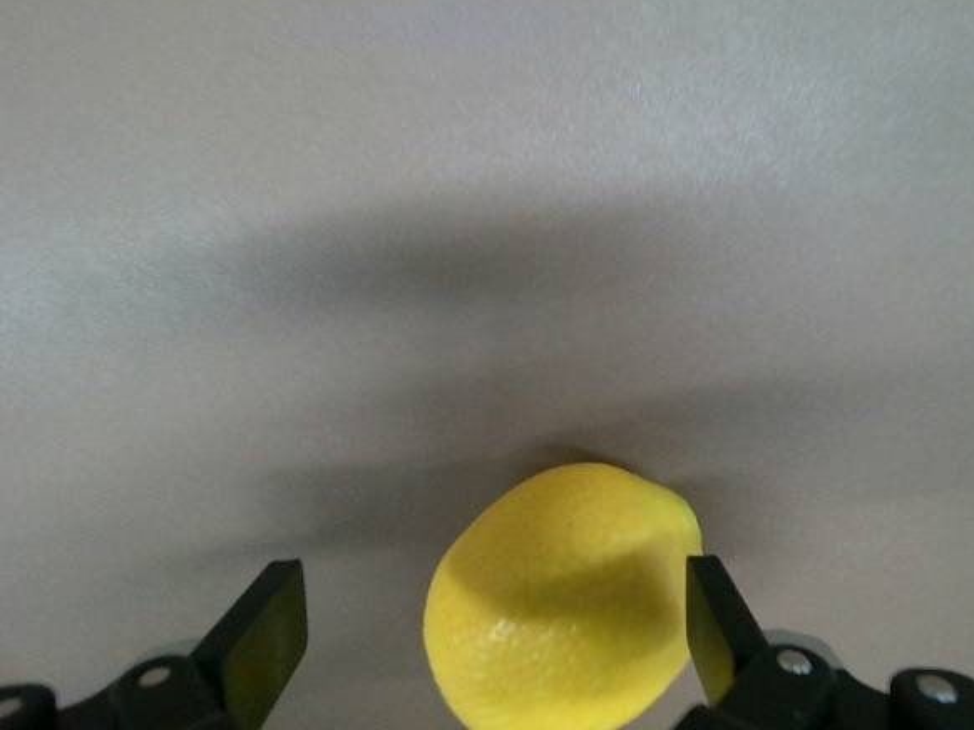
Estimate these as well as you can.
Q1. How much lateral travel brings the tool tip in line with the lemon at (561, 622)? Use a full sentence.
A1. Measured sideways from the fingers, the position of the lemon at (561, 622) is 1.5 cm right.

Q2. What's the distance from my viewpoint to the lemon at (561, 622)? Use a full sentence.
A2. The picture puts the lemon at (561, 622) at a depth of 14.1 cm.

